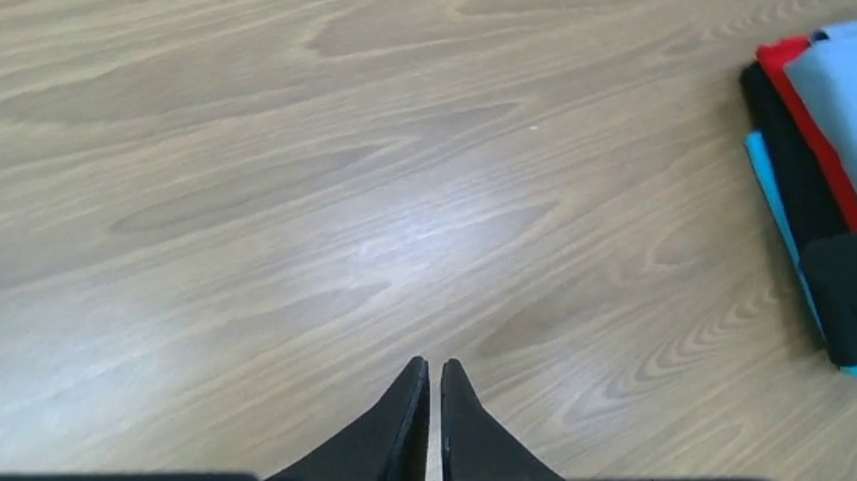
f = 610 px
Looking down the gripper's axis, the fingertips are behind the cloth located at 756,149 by 32.2cm.
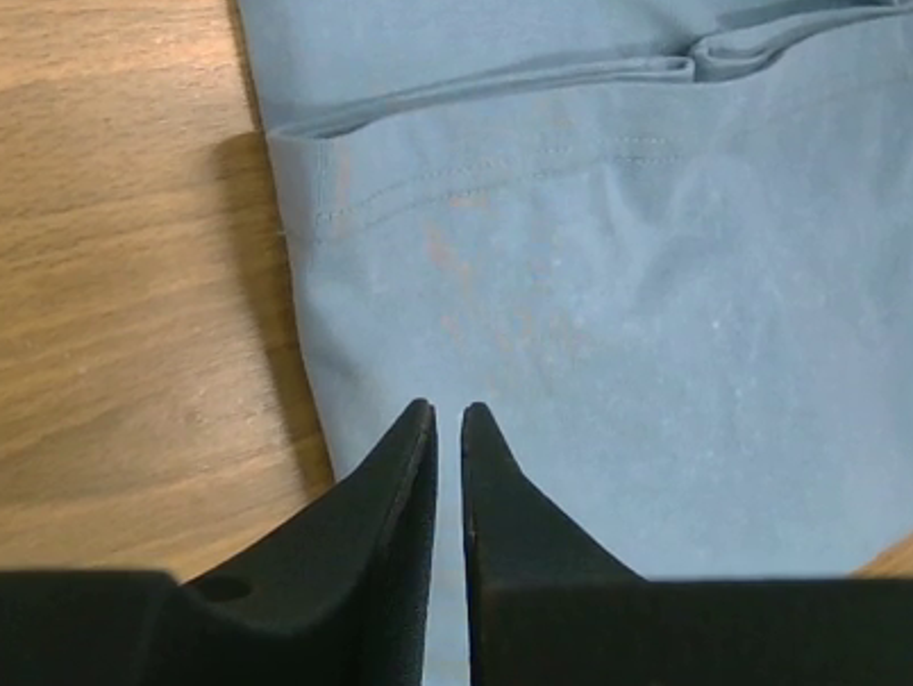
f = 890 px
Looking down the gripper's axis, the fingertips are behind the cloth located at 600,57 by 13.8cm.
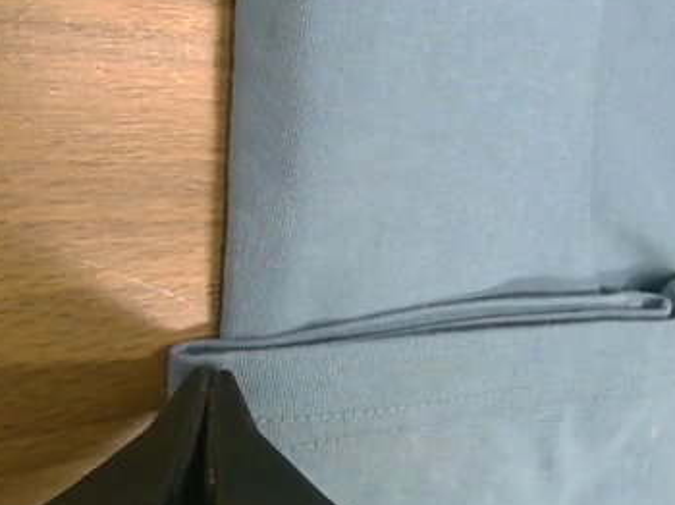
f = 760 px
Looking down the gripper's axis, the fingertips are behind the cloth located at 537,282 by 4.1cm.
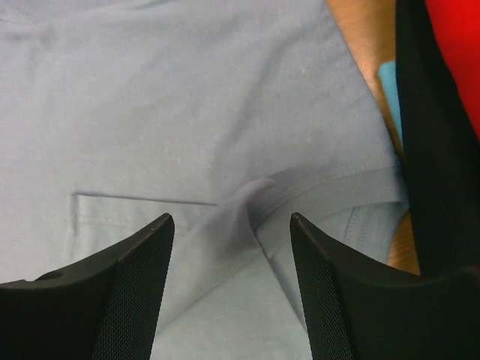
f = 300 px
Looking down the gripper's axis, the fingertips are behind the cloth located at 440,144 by 2.1cm.
